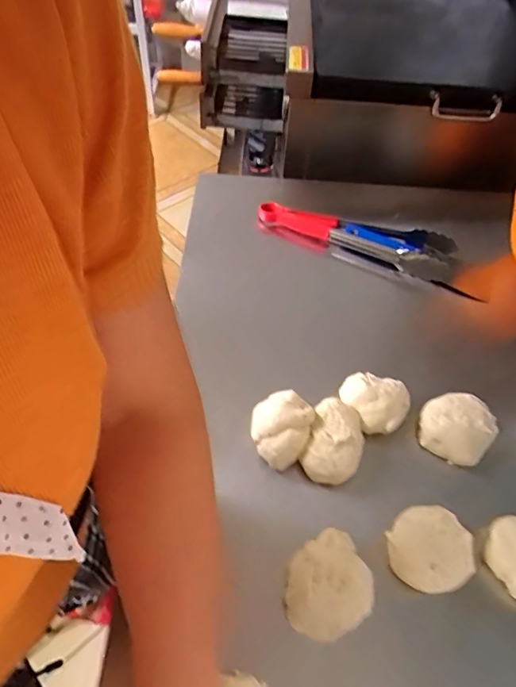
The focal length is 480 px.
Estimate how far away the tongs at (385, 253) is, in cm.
74.3
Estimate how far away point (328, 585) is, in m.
0.425
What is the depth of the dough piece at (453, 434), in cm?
55.0
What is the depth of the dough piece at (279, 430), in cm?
52.4
